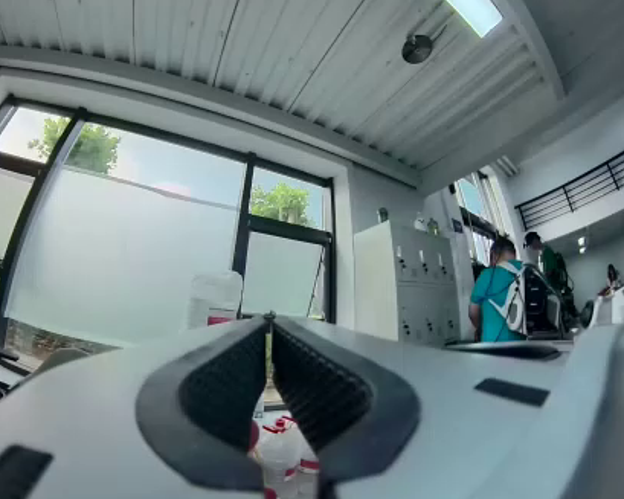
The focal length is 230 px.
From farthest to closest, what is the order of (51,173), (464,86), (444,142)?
(444,142), (464,86), (51,173)

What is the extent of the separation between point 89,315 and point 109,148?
135.5 centimetres

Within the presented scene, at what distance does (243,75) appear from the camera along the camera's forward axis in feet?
4.676

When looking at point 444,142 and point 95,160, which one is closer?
point 95,160

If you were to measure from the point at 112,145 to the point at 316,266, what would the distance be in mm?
2137

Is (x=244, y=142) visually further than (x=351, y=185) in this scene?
No

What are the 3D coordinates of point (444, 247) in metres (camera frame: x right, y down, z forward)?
(1.222, 0.019, 2.079)

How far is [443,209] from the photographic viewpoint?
3.124 meters

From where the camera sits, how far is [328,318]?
2045mm

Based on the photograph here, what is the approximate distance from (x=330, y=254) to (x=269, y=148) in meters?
1.129

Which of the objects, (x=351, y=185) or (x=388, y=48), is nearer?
(x=388, y=48)

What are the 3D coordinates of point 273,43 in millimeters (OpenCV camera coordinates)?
(-205, -1422, 1193)

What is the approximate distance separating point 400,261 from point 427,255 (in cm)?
39.3

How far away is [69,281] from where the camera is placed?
1.084 m

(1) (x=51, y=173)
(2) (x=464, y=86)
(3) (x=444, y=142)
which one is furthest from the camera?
(3) (x=444, y=142)

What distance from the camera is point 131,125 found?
4.665 ft

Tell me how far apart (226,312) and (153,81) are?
179.5 centimetres

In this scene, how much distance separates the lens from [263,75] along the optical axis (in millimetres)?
1446

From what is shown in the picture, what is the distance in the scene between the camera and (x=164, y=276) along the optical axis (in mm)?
1468

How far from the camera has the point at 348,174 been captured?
220.0 centimetres

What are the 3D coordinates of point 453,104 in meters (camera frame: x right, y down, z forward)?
(1.375, -1.242, 1.762)

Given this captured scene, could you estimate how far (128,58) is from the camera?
1051 mm

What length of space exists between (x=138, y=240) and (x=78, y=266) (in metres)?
0.486
